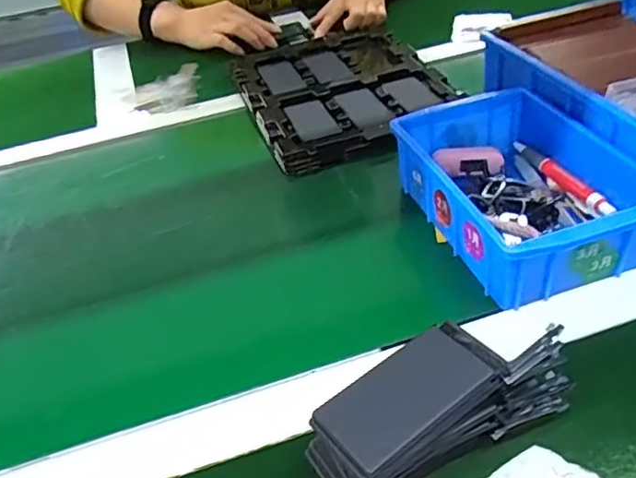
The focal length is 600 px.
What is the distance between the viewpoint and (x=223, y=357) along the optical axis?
0.501m

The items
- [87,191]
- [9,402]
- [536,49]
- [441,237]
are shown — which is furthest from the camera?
[536,49]

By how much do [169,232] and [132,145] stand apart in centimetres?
17.1

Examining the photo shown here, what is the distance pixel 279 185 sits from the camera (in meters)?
0.573

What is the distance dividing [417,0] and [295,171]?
58.7cm

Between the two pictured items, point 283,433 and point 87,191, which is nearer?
point 283,433

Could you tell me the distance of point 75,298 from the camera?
48.3cm

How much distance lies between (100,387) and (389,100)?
16.07 inches

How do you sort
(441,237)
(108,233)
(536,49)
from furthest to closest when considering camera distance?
(536,49), (108,233), (441,237)

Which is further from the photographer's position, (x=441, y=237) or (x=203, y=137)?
(x=203, y=137)

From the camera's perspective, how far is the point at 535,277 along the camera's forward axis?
0.391m

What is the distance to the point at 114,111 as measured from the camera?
2.384 ft

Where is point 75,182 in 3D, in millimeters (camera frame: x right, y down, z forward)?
(-249, -58, 616)

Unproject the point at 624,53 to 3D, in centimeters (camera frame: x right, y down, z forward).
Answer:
(30.3, -18.3, 59.0)

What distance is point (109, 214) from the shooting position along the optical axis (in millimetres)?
563

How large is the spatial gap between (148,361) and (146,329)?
25 millimetres

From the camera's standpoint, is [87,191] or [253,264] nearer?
[253,264]

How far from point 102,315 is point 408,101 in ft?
1.243

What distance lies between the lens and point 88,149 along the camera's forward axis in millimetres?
669

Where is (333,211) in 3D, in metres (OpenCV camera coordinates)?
(0.014, -0.024, 0.535)

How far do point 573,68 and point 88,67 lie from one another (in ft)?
2.098

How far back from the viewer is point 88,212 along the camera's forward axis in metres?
0.570

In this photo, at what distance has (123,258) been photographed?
1.698 ft
